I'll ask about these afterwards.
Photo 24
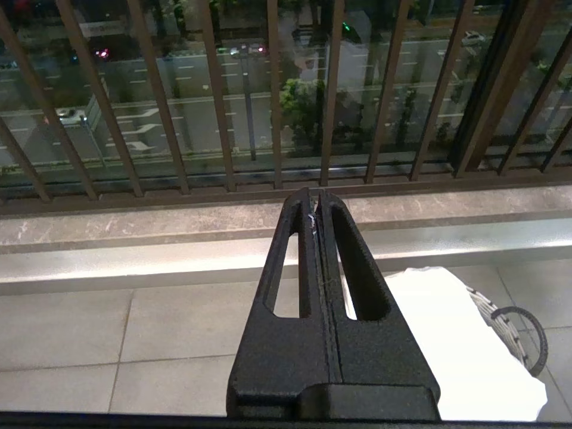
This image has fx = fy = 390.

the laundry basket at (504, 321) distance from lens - 81.7 cm
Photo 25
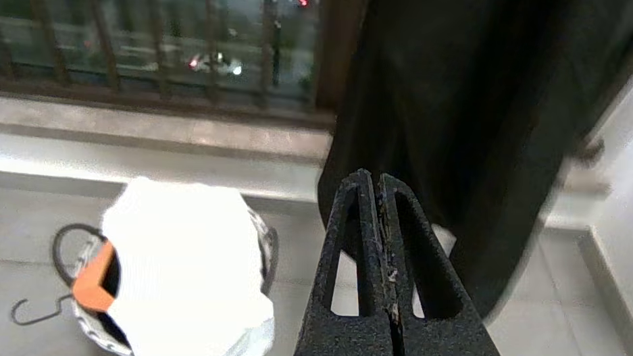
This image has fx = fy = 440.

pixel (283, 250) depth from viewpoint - 126.8 cm
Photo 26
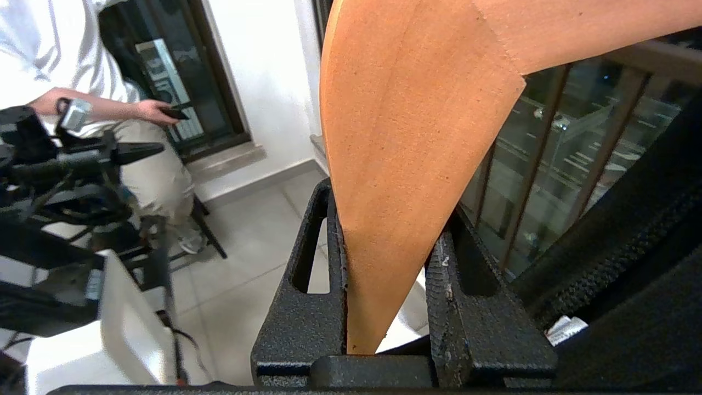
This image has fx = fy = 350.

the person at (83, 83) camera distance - 122.7 cm
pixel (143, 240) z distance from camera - 72.4 cm
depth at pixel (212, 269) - 167.8 cm
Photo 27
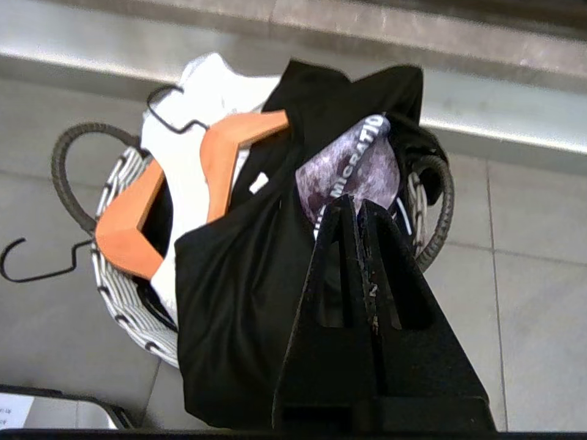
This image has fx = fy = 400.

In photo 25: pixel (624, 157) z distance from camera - 115.8 cm
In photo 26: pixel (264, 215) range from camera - 189.2 cm
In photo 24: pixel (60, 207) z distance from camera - 103.4 cm
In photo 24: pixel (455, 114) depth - 99.7 cm
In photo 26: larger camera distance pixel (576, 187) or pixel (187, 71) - pixel (187, 71)
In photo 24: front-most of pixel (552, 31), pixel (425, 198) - pixel (552, 31)
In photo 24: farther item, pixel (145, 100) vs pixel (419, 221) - pixel (419, 221)
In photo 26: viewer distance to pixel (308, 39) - 162.6 cm
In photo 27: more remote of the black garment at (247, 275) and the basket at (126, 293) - the basket
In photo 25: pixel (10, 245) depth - 119.7 cm
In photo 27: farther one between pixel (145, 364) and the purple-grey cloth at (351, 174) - pixel (145, 364)
